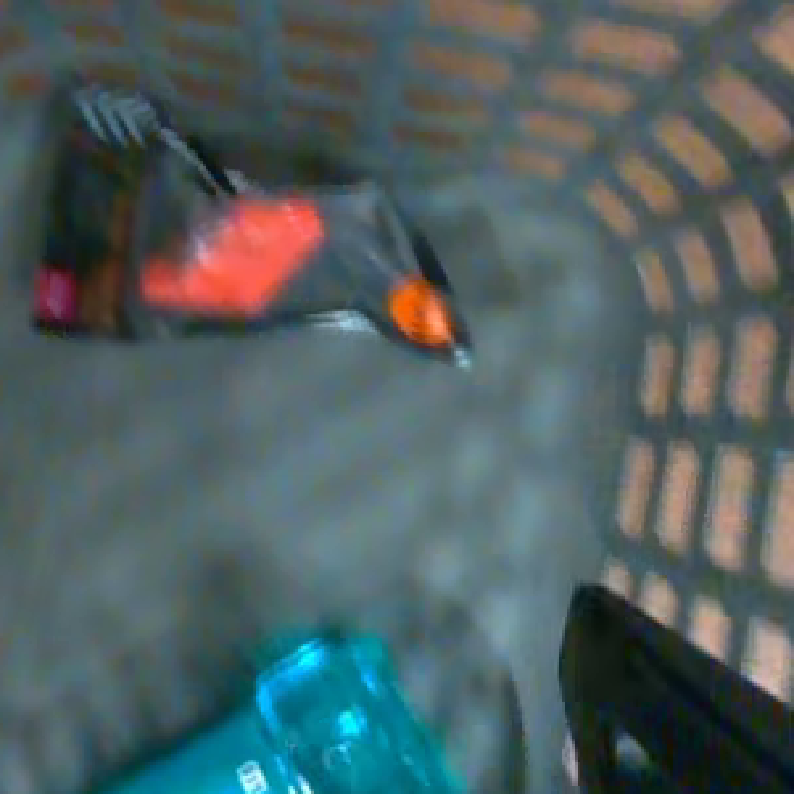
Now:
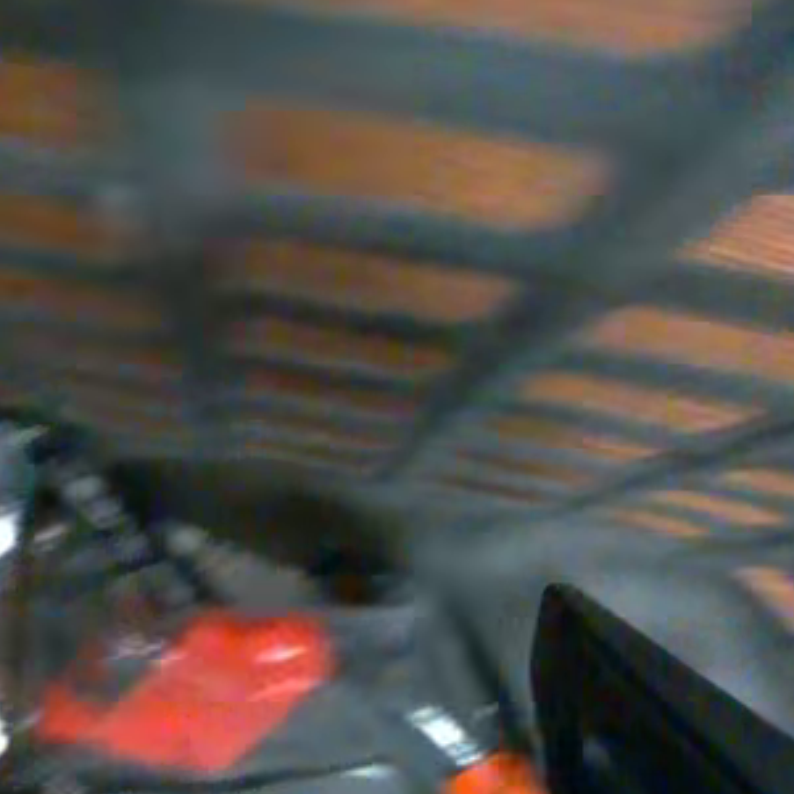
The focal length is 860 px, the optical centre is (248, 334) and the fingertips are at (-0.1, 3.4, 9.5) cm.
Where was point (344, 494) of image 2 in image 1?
[342, 157]
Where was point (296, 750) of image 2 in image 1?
[302, 292]
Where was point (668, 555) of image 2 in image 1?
[550, 195]
